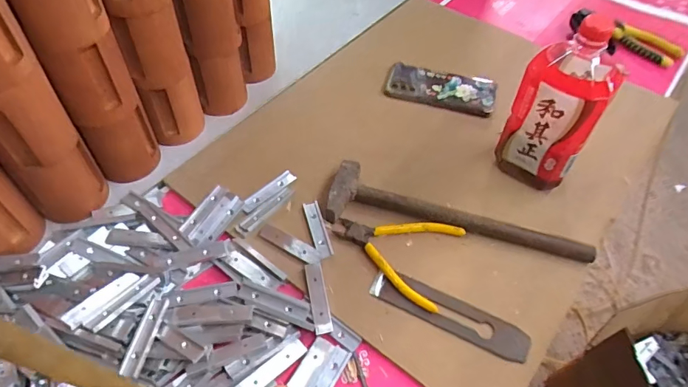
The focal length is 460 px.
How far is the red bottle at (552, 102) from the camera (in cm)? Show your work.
Edges: (607, 16), (509, 176)
Real size across the view ≈ 22.2 cm
Size in pixels = √((607 - 509)² + (176 - 16)²) = 188 px
Distance = focal length × real size / size in pixels = 460 × 22.2 / 188 = 54.3 cm
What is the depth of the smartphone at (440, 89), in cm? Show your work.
Edges: (386, 78), (495, 100)
Real size across the view ≈ 17.2 cm
Size in pixels = √((495 - 386)² + (100 - 78)²) = 111 px
Distance = focal length × real size / size in pixels = 460 × 17.2 / 111 = 71.3 cm
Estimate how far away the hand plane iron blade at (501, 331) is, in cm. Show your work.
Edges: (374, 278), (528, 351)
Real size across the view ≈ 18.5 cm
Size in pixels = √((528 - 374)² + (351 - 278)²) = 170 px
Distance = focal length × real size / size in pixels = 460 × 18.5 / 170 = 50.1 cm
